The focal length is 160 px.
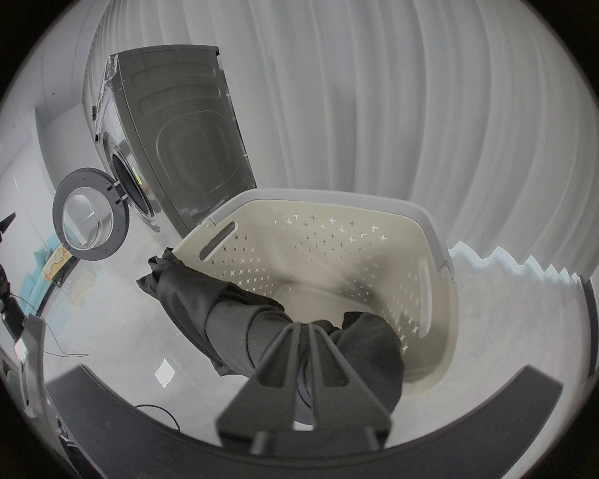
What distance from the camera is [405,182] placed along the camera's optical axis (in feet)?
1.473

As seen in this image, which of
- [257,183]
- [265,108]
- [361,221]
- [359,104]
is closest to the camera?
[361,221]

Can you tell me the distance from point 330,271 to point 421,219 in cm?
27.0

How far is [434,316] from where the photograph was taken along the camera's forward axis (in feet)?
0.426

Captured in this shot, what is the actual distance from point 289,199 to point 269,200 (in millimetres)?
47

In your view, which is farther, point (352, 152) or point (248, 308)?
point (352, 152)

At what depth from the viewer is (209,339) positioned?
0.160 metres

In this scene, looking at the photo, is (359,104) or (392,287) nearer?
(392,287)

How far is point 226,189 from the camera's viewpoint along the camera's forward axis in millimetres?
569

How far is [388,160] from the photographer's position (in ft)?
1.450

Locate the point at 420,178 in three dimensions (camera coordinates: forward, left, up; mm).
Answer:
(405, -364, 184)

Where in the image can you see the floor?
[140,384]

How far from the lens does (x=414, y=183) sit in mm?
424

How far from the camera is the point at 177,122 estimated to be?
1.095 feet

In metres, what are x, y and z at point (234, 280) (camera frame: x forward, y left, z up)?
(0.370, 0.161, -0.101)

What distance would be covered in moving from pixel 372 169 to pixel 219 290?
529 mm

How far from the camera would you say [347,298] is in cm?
47.3

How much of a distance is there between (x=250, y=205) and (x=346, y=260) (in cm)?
26.1
